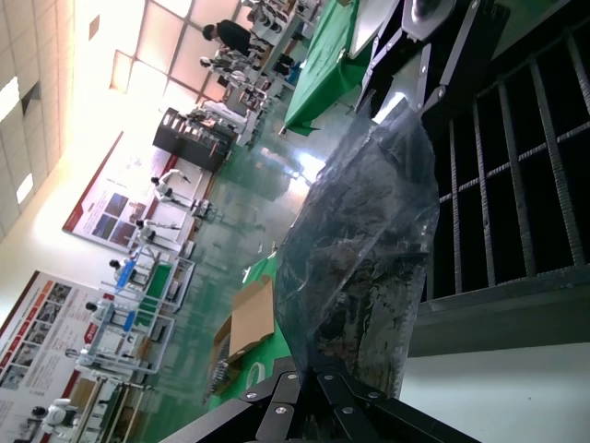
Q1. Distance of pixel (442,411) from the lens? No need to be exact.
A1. About 49 centimeters from the camera.

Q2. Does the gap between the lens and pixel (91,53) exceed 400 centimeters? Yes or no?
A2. yes

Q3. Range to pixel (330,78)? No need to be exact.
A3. It's roughly 158 centimeters from the lens.

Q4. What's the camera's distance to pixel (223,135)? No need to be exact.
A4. The camera is 754 centimeters from pixel (223,135).

